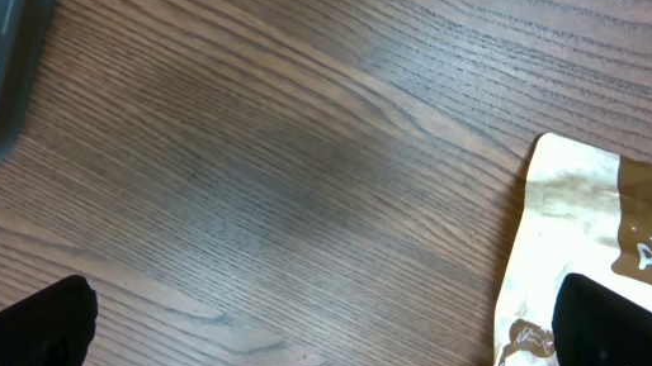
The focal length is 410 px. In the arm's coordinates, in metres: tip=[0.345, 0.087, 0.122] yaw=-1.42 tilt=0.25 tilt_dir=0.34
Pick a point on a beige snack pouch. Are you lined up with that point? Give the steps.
Beige snack pouch: at (618, 218)
Spot straight below the gripper: (321, 166)
Error right in the image ≈ 0.161 m
Error up in the image ≈ -0.026 m
Image right, in the arm's axes = (cos(yaw), sin(yaw)) = (cos(-1.42), sin(-1.42)) = (0.150, -0.989)
Image up, in the arm's axes = (-sin(yaw), cos(yaw)) = (0.989, 0.150)
Move = error right × image right + error up × image up = 0.161 × (0.150, -0.989) + (-0.026) × (0.989, 0.150) = (-0.002, -0.163) m
New position = tip + move = (0.345, 0.087) + (-0.002, -0.163) = (0.343, -0.076) m
Length of the move = √((-0.002)² + (-0.163)²) = 0.163 m
Lined up (within 0.02 m)? 0.163 ≥ 0.02, so no
